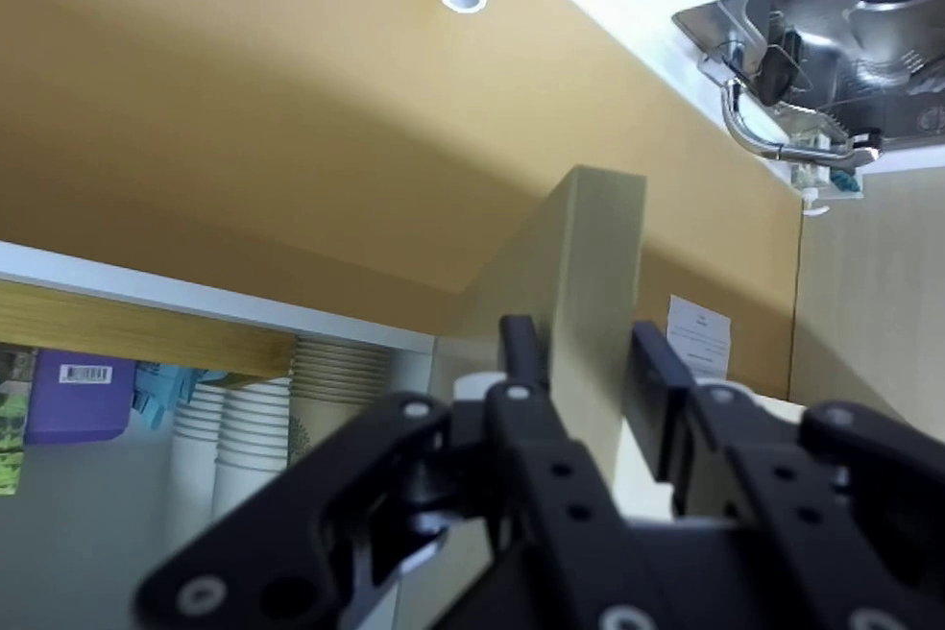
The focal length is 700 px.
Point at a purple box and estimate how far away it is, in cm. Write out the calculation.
Pixel: (82, 381)
Edge pixels: (31, 396), (130, 408)
Size in pixels = √((130 - 31)² + (408 - 396)²) = 100 px
Real size ≈ 6.7 cm
Depth = focal length · real size / size in pixels = 700 · 6.7 / 100 = 46.9 cm
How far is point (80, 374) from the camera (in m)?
0.498
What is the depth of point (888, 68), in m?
1.686
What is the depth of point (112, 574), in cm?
62.3
